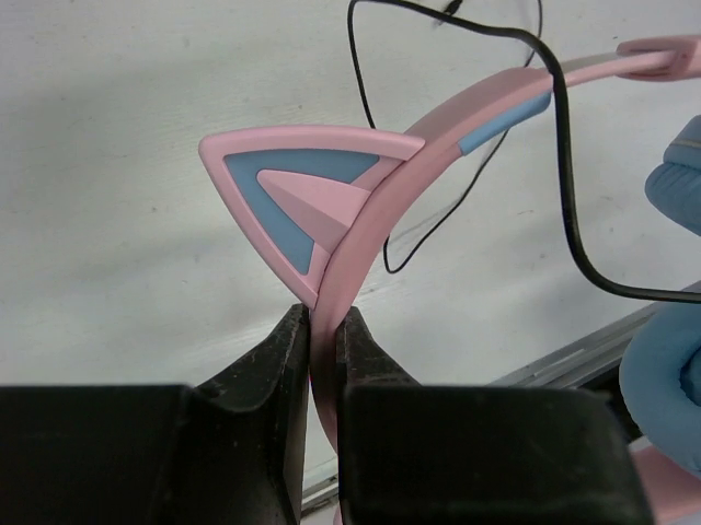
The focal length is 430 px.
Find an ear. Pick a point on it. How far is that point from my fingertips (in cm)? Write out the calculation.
Where the fingertips would meet: pixel (326, 315), depth ≈ 14.9 cm
Ear: pixel (296, 185), depth ≈ 10.7 cm
Ahead = object depth - fingertip depth = 10.7 - 14.9 = -4.2 cm
Right of the fingertips ≈ -0.6 cm
Down from the fingertips ≈ -3.7 cm
Distance = √(ahead² + right² + down²) = √((-4.2)² + (-0.6)² + (-3.7)²) = 5.6 cm
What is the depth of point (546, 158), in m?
0.42
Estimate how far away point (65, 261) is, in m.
0.29
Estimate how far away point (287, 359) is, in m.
0.09
